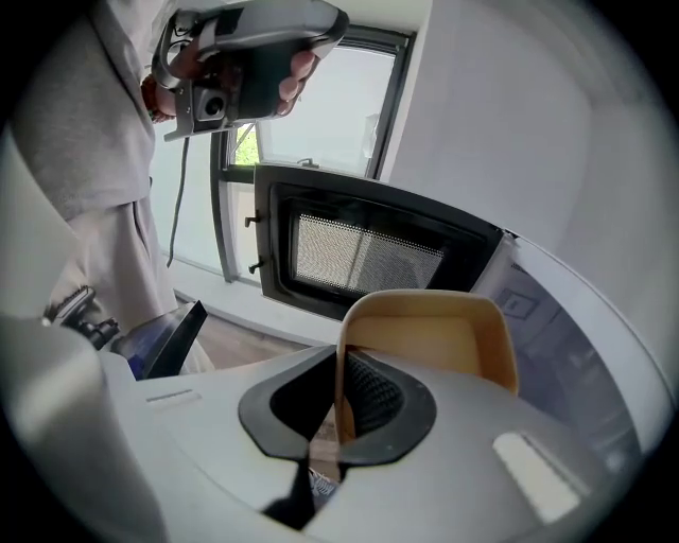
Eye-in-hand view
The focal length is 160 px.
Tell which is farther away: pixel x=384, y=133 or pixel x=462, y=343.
Pixel x=384, y=133.
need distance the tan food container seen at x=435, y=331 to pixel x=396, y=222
Roughly 130 mm.
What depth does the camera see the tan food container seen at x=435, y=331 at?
Roughly 131 mm.
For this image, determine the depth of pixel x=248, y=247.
Roughly 1118 mm.
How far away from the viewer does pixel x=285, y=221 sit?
Roughly 218 mm.
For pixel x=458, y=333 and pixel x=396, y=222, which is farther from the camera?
Pixel x=396, y=222.
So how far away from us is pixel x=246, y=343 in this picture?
Roughly 906 mm.
